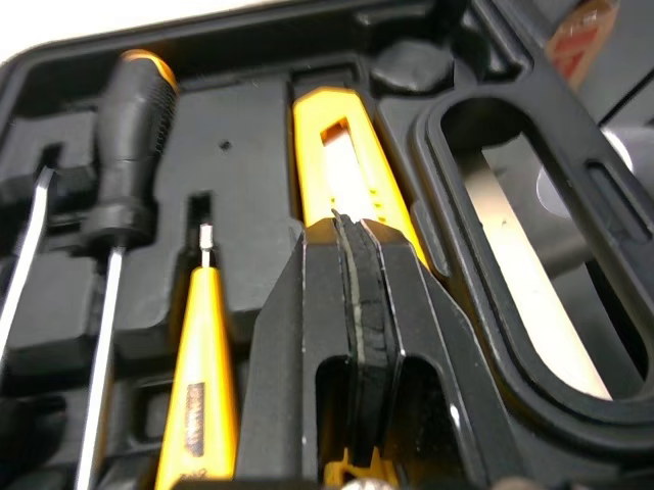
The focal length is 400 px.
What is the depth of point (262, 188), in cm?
11.8
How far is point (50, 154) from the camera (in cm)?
13.5
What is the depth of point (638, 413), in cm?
7.4
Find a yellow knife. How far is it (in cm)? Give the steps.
Position in the image: (341, 168)
Endpoints: (303, 205), (392, 169)
Apparent span = sqrt((392 - 303)^2 + (205 - 169)^2) = 96 px
Physical span ≈ 2.9 cm
Distance = focal length * physical span / apparent span = 400 * 2.9 / 96 = 12.1 cm
